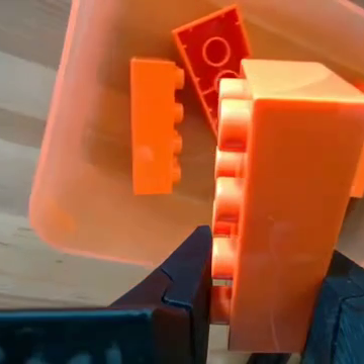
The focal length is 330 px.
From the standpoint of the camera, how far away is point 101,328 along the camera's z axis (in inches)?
1.44

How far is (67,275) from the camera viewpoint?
0.226 metres

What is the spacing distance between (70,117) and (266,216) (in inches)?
5.86

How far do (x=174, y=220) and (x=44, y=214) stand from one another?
0.313 ft

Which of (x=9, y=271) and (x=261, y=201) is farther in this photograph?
(x=9, y=271)

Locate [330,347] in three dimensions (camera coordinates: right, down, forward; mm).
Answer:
(30, 33, 63)

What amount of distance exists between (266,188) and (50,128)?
0.295 feet

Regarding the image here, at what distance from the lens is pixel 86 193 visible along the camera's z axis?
0.203m

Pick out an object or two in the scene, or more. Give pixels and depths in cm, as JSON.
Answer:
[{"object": "translucent orange plastic tray", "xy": [88, 132], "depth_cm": 18.8}, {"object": "studded orange plastic brick", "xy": [284, 192], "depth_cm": 6.1}]

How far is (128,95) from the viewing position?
0.182 m

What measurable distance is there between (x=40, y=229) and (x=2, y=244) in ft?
0.312

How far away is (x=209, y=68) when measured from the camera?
0.159 meters

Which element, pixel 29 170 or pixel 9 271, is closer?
pixel 29 170

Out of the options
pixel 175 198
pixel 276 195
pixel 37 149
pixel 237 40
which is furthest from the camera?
pixel 175 198

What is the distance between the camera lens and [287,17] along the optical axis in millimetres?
165

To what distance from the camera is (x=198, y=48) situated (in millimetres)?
155

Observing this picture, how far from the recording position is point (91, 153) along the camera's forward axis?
0.193m

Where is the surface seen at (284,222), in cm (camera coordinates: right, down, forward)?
(2.1, 0.8, 6.4)
